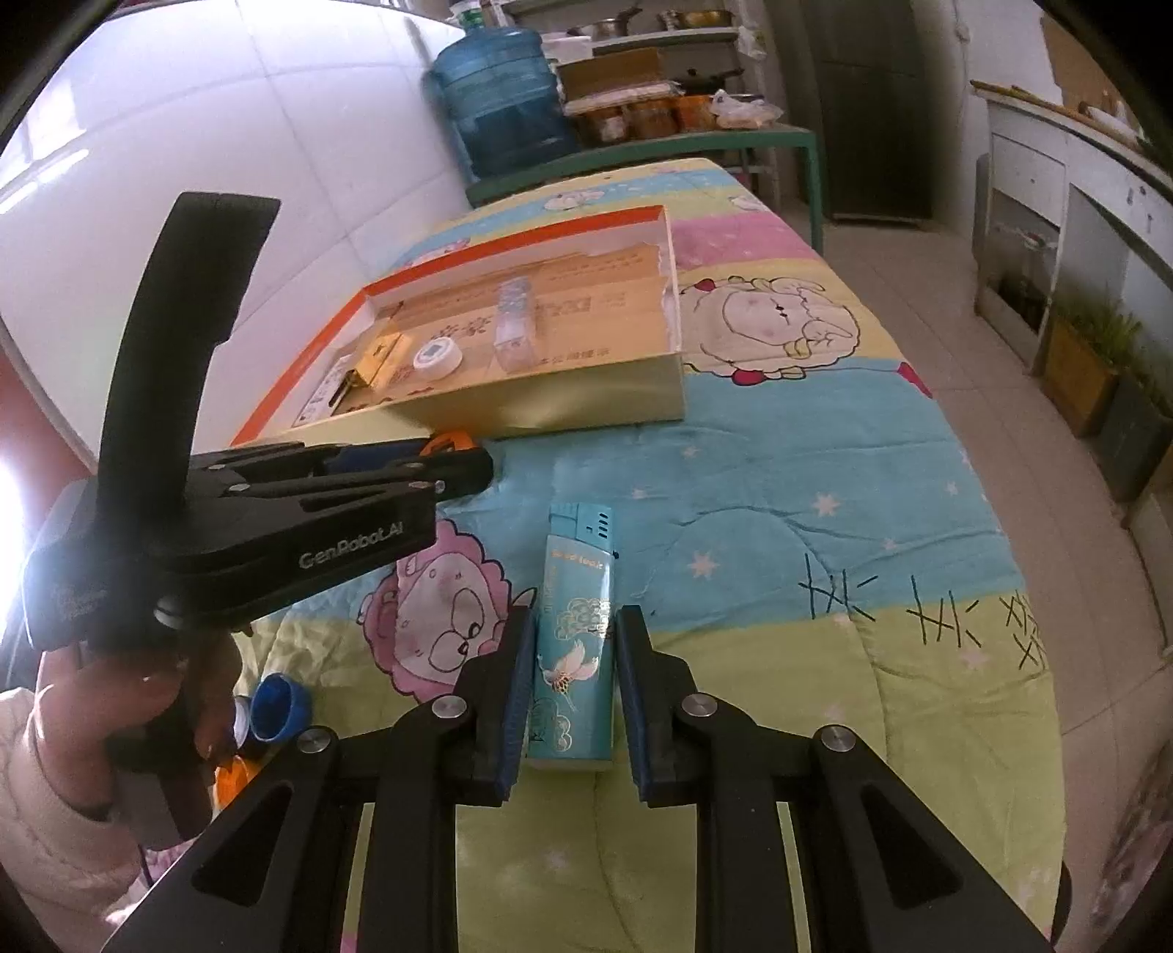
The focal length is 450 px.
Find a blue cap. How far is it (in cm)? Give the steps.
Position in the image: (588, 524)
Opposite edges: (550, 527), (613, 527)
Size in pixels = 613 - 550 = 63 px
Physical size ~ 2.0 cm
Depth = focal length * physical size / size in pixels = 450 * 2.0 / 63 = 14.3 cm
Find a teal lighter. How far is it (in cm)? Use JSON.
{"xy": [572, 676], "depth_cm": 11.2}
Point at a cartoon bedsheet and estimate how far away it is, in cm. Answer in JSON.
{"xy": [812, 544], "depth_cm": 13.5}
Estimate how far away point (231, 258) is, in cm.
7.0
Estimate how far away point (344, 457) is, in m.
0.173
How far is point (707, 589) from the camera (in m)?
0.137
